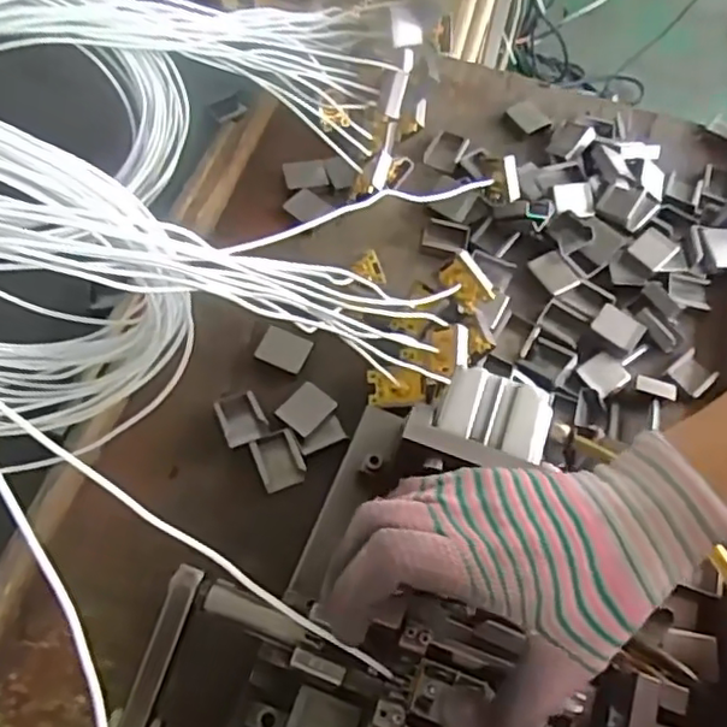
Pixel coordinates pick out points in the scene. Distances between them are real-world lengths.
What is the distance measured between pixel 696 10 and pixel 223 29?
5.963 feet

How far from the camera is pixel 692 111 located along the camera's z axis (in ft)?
5.651

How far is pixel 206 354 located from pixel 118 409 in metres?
0.091

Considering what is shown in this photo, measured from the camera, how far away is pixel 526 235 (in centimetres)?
53.3

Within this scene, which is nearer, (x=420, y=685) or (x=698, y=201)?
(x=420, y=685)

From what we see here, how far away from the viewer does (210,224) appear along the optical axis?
19.83 inches

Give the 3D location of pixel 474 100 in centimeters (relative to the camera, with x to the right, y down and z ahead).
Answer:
(9.5, -22.4, 61.0)

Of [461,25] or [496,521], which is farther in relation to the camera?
[461,25]

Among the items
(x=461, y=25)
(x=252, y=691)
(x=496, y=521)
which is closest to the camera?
(x=496, y=521)

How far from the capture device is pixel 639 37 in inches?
67.20

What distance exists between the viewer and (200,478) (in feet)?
1.417

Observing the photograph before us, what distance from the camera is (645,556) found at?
291 mm

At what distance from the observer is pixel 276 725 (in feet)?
1.162

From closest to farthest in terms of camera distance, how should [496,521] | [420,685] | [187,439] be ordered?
[496,521], [420,685], [187,439]

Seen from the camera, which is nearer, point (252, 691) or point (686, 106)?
point (252, 691)

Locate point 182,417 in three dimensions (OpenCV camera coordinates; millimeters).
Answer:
(-113, 33, 448)

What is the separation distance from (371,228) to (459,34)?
2.401 feet

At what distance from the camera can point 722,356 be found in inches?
20.67

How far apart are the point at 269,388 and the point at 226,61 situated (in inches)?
8.78

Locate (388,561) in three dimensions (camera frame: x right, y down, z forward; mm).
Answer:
(9, 75, 272)

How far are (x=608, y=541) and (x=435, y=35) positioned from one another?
380 mm

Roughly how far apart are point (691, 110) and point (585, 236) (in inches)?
57.11

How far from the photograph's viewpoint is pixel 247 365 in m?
0.476
